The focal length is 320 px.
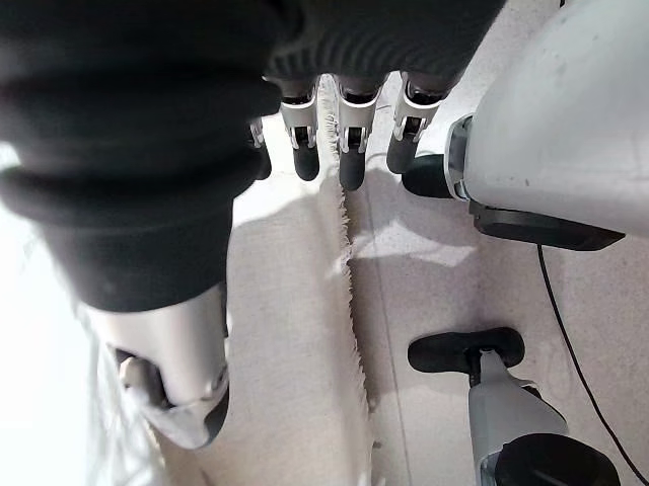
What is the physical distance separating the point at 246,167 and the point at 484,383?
0.496m

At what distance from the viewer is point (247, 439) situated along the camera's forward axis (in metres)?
0.350

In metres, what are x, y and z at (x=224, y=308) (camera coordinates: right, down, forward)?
(-0.022, 0.013, 0.082)

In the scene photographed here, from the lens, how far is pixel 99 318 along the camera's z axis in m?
0.066

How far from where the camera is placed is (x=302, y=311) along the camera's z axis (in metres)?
0.351

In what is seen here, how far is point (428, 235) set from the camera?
569 millimetres

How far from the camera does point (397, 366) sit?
2.018ft

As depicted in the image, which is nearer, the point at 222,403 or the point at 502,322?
the point at 222,403

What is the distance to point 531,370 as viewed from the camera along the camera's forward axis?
0.571m

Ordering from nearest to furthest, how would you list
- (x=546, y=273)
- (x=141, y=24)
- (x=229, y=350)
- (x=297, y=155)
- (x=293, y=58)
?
(x=141, y=24) < (x=293, y=58) < (x=297, y=155) < (x=229, y=350) < (x=546, y=273)

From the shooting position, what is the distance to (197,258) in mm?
64

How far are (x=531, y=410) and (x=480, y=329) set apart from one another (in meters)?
0.253

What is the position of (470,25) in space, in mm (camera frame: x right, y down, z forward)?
(33, -48, 67)

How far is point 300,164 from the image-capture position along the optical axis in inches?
6.91

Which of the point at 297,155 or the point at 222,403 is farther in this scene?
the point at 297,155

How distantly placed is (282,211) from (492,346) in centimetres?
44.5

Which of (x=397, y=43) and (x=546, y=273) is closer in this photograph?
(x=397, y=43)

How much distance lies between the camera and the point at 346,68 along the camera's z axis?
0.075 m

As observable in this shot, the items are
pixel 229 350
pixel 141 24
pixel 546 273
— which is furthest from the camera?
pixel 546 273

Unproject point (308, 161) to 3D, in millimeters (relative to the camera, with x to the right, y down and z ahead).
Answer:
(0, -52, 174)

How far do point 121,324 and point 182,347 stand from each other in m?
0.013

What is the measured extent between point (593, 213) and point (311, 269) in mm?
283

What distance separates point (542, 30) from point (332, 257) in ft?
0.962
